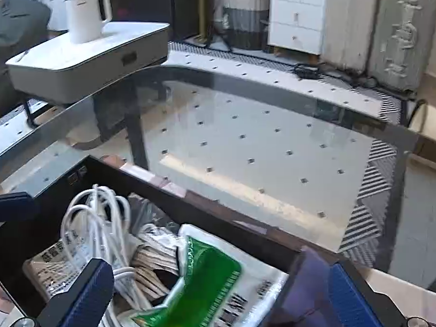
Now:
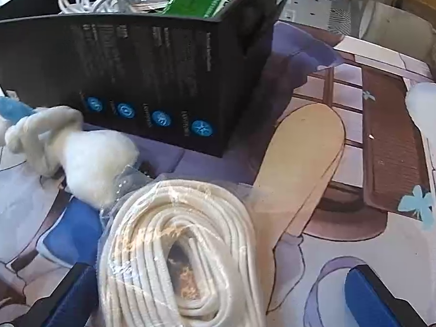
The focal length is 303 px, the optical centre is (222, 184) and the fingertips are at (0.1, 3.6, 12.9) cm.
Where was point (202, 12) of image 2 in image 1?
[201, 317]
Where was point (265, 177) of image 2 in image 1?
out of view
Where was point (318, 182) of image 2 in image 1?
out of view
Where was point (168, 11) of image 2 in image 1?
[166, 319]
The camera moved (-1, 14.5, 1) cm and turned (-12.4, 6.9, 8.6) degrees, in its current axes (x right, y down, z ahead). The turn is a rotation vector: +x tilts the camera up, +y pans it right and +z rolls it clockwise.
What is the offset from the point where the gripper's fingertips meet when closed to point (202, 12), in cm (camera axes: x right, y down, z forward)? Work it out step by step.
Same point in image 1: (201, 317)
Lens distortion: too large to triangulate
Depth by eye ≈ 16.2 cm
Right of the camera ≈ -1.2 cm
Down from the camera ≈ -10.4 cm
Offset = (right, down, depth) - fingertips = (-1.2, -10.4, 16.2) - (0.1, 3.6, 12.9) = (-1.3, -14.0, 3.3) cm
If I closed now, would that point be between the fingertips? no
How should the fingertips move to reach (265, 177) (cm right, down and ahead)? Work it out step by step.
Same point in image 1: out of view, so can't triangulate
Depth by eye ≈ 14.8 cm
Right of the camera = (x - centre x) × depth / focal length = (265 - 222) × 14.8 / 303 = 2.1 cm
Down from the camera = (y - centre y) × depth / focal length = (177 - 184) × 14.8 / 303 = -0.3 cm
Offset = (right, down, depth) - fingertips = (2.1, -0.3, 14.8) - (0.1, 3.6, 12.9) = (2.0, -3.9, 1.9) cm
If I closed now, would that point be between the fingertips? no
